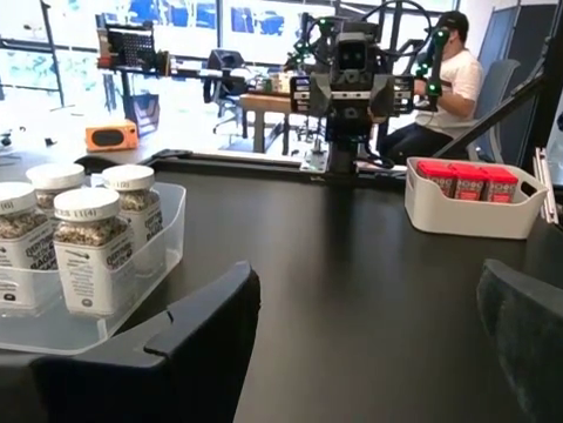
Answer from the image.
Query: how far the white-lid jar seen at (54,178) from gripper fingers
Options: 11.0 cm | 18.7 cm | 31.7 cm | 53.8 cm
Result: 31.7 cm
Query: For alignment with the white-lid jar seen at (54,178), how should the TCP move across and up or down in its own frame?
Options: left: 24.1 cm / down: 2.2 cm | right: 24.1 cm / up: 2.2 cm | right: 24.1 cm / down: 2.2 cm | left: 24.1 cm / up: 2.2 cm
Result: left: 24.1 cm / down: 2.2 cm
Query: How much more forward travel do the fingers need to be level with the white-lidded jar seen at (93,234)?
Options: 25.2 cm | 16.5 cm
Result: 16.5 cm
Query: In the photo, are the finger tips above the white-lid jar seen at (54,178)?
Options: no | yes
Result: no
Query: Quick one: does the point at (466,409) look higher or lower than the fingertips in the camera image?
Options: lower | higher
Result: lower
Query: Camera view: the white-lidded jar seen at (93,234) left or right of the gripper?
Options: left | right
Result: left
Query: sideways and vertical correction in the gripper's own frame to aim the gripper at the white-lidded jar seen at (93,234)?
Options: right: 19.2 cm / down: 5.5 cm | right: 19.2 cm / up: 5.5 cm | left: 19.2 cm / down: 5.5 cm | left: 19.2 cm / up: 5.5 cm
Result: left: 19.2 cm / down: 5.5 cm
